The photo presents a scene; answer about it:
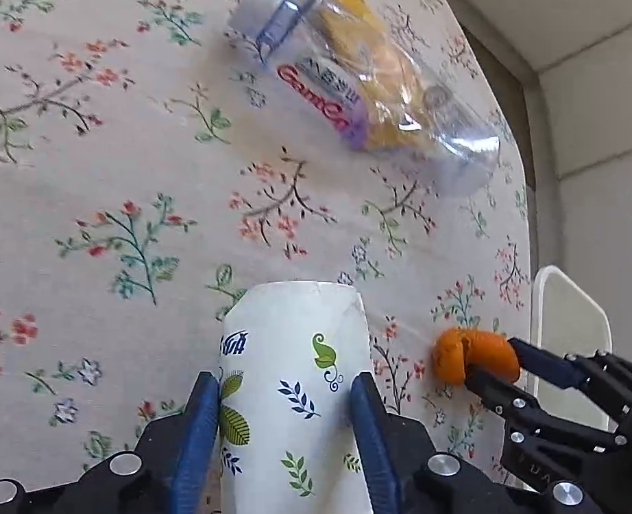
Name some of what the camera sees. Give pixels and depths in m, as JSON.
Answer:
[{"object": "peel", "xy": [474, 357], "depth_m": 0.238}, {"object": "white paper cup", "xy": [297, 417], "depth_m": 0.110}]

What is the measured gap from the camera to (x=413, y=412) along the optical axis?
22.2 cm

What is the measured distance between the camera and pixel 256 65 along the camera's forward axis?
219 millimetres

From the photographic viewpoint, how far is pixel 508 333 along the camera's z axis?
0.291m

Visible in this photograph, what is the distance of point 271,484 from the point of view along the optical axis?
3.97 inches

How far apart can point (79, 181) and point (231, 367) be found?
0.333ft

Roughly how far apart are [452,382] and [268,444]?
163 millimetres

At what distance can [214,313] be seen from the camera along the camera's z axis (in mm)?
174

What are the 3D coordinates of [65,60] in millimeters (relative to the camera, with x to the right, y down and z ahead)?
(-115, -95, 158)

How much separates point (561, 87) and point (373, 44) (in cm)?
98.0

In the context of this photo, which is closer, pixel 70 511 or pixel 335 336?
pixel 70 511

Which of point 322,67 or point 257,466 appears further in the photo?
point 322,67

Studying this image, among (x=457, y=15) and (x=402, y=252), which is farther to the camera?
(x=457, y=15)

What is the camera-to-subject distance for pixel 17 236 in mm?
134

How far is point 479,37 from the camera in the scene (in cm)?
98.7

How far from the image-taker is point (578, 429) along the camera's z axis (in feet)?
0.561

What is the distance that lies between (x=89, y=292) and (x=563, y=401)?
530 mm

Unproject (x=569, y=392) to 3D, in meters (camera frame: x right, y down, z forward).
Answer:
(0.324, 0.164, 0.447)
